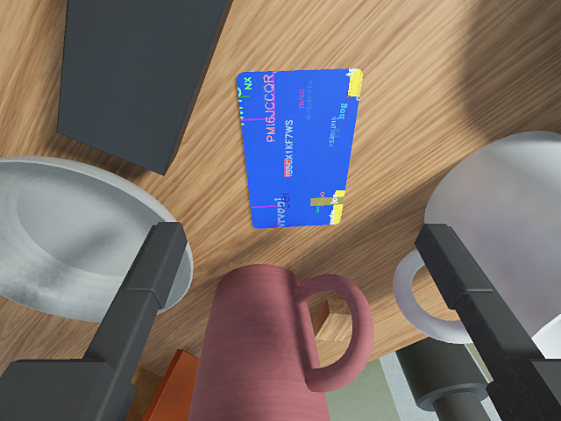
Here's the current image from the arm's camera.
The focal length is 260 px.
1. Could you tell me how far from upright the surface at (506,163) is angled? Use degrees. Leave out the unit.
0
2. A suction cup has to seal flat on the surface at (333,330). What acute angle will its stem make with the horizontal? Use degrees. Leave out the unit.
90
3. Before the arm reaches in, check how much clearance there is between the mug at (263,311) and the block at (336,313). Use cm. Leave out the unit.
2.0
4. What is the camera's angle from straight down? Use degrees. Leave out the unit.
37
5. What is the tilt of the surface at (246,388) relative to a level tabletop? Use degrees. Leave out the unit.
90
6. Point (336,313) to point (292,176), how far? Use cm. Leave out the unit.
12.1
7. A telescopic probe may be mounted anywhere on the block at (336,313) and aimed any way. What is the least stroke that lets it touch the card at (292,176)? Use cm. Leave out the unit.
7.9
